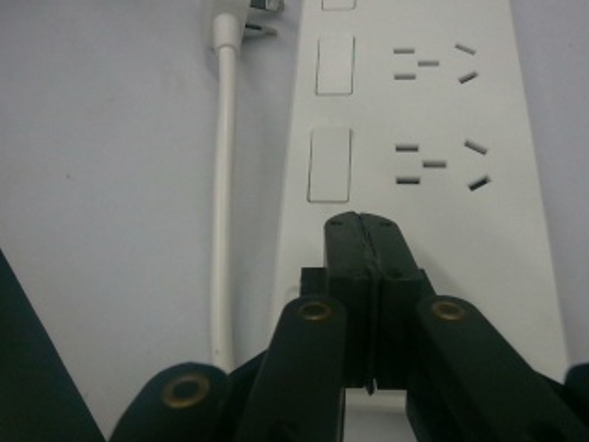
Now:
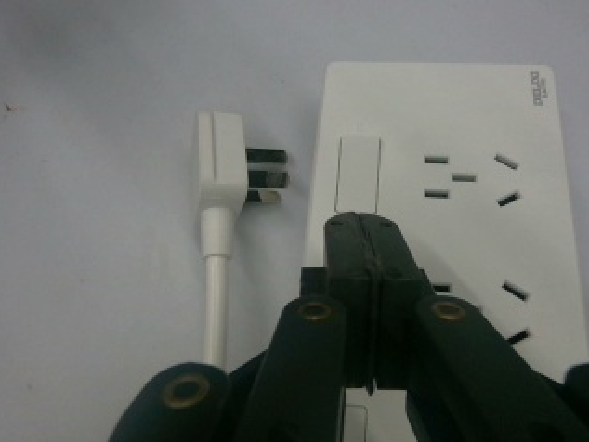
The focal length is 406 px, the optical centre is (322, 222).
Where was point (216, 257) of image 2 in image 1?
[227, 48]
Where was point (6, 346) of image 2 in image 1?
[49, 151]
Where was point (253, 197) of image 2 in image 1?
[254, 26]
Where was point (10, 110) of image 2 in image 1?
out of view
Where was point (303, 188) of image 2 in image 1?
[295, 26]
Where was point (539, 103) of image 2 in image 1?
out of view
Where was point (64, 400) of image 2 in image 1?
[99, 183]
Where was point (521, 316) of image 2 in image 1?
[467, 64]
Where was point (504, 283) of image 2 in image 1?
[454, 46]
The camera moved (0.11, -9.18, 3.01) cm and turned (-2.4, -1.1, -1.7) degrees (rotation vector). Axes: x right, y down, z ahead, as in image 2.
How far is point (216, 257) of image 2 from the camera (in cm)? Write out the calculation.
Match in image 1: (227, 48)
Lens distortion: small
With the camera's turn undone = (227, 48) rotated by (2.4, 1.1, 1.7) degrees = (239, 26)
Disparity in y = 26 - 257 = -231 px
Pixels from centre = 26 - 222 = -196 px
Depth = (focal length * move down - pixels from centre * move ahead) / disparity = (406 * (-9.18) - (-196) * 3.01) / (-231) = (-3727.08 - (-589.96)) / (-231) = -3137.12 / (-231) = 13.6 cm
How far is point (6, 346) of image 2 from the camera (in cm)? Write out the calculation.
Match in image 1: (49, 151)
Lens distortion: small
With the camera's turn undone = (49, 151) rotated by (2.4, 1.1, 1.7) degrees = (60, 126)
Disparity in y = 126 - 346 = -220 px
Pixels from centre = 126 - 222 = -96 px
Depth = (focal length * move down - pixels from centre * move ahead) / disparity = (406 * (-9.18) - (-96) * 3.01) / (-220) = (-3727.08 - (-288.96)) / (-220) = -3438.12 / (-220) = 15.6 cm
